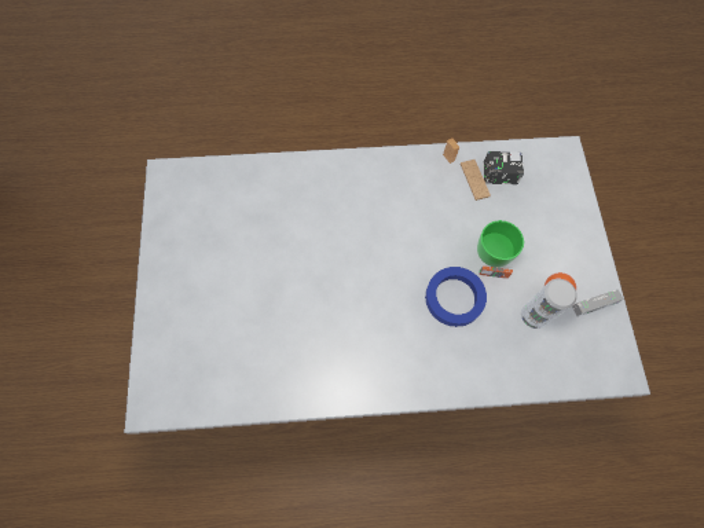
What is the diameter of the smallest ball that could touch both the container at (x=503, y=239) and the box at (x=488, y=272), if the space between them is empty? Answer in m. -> ~0.009 meters
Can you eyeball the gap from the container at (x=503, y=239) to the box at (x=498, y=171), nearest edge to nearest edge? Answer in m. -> ~0.109 meters
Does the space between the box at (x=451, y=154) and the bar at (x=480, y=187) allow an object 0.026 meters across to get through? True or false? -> false
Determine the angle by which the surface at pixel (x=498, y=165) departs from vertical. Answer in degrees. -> ~88 deg
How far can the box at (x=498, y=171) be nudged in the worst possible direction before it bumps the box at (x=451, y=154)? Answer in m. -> ~0.059 meters
